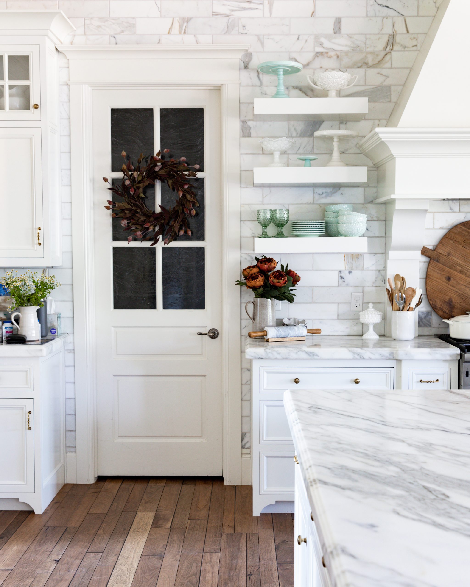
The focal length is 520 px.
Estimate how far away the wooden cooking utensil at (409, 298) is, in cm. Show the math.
Endpoints: (411, 287), (406, 310)
True size: about 13.9 cm
Size in the image = sqrt((411 - 406)^2 + (310 - 287)^2) = 24 px
Distance from the camera = focal length * true size / size in the image = 520 * 13.9 / 24 = 301.2 cm
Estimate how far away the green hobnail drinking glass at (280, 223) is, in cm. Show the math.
Endpoints: (280, 208), (280, 237)
True size: about 16.1 cm
Size in the image = 237 - 208 = 29 px
Distance from the camera = focal length * true size / size in the image = 520 * 16.1 / 29 = 288.7 cm
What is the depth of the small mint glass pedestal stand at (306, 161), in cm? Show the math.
Endpoints: (297, 159), (317, 159)
True size: about 11.1 cm
Size in the image = 317 - 297 = 20 px
Distance from the camera = focal length * true size / size in the image = 520 * 11.1 / 20 = 288.6 cm
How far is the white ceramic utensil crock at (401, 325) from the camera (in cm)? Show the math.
Endpoints: (403, 311), (403, 340)
True size: about 16.7 cm
Size in the image = 340 - 311 = 29 px
Distance from the camera = focal length * true size / size in the image = 520 * 16.7 / 29 = 299.4 cm
